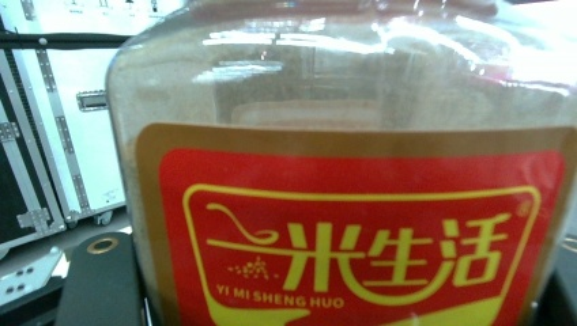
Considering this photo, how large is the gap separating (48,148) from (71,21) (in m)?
0.605

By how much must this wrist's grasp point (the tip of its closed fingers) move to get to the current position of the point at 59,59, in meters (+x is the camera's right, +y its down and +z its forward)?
(-1.091, -0.497, 1.275)

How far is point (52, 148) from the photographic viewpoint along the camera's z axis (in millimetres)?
1424

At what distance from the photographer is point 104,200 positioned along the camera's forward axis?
168.8cm

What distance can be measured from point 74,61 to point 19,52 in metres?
0.203

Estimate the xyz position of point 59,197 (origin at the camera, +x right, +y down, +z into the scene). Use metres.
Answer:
(-1.158, 0.178, 1.485)

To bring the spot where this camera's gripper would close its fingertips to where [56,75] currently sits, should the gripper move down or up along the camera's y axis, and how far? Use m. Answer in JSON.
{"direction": "up", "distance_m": 0.421}

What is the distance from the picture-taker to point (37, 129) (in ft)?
4.462

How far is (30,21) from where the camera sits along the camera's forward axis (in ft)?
3.971

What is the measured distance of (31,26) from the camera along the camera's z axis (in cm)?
121.6

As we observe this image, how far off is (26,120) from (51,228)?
0.549 metres

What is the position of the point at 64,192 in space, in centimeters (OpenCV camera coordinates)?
(-114.2, 15.2, 150.0)

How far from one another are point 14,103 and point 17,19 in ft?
1.140

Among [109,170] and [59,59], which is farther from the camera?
[109,170]

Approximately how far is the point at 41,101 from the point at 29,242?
67.9cm

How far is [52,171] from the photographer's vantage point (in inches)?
56.60

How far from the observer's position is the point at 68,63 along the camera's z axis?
1.421 metres

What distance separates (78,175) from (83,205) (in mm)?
175

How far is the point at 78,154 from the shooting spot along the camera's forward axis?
4.997 feet

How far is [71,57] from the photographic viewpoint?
4.681 ft

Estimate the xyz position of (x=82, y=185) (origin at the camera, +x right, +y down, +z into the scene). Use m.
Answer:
(-1.098, 0.122, 1.568)

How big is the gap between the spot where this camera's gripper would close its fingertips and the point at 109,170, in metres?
1.872
